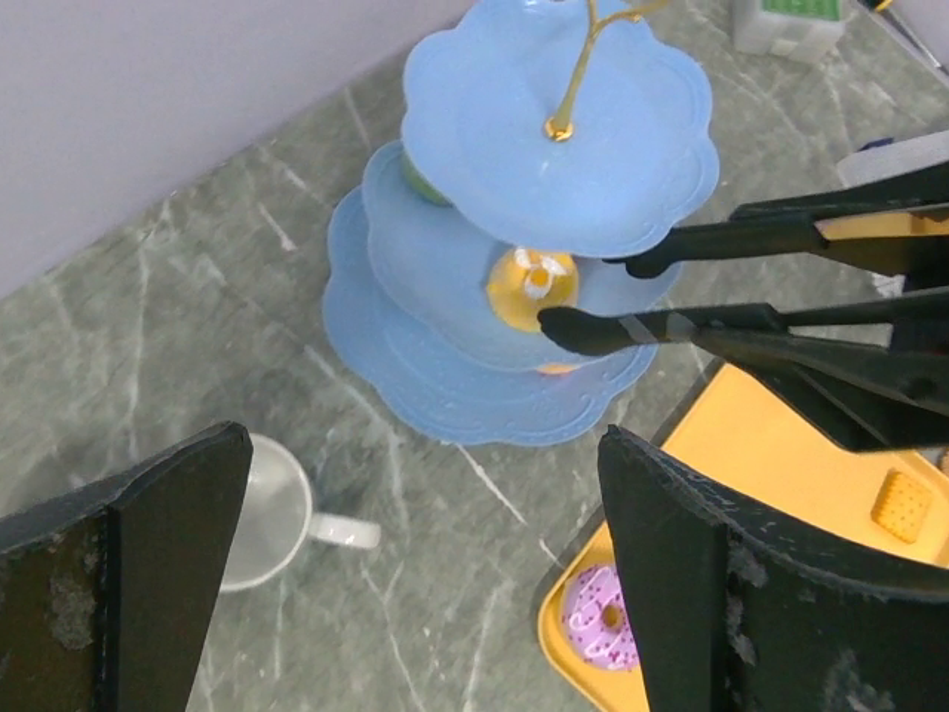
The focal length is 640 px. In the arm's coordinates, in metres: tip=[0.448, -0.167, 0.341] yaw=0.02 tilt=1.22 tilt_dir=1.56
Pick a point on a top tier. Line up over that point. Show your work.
Top tier: pixel (589, 193)
Spot straight below the gripper: (398, 534)
Gap right in the picture ≈ 0.084 m
Gap up in the picture ≈ 0.146 m
Picture right, in the arm's axes = (cos(yaw), sin(yaw)) = (cos(0.02), sin(0.02)) = (1.000, 0.020)
Picture up, in the arm's axes = (-sin(yaw), cos(yaw)) = (-0.020, 1.000)
Move = gap right · picture right + gap up · picture up = 0.084 · (1.000, 0.020) + 0.146 · (-0.020, 1.000) = (0.081, 0.148) m
Goal = tip + move = (0.448, -0.167) + (0.081, 0.148) = (0.529, -0.019) m
Distance to move = √(0.081² + 0.148²) = 0.169 m
Lined up before moving (within 0.02 m)? 0.169 ≥ 0.02, so no
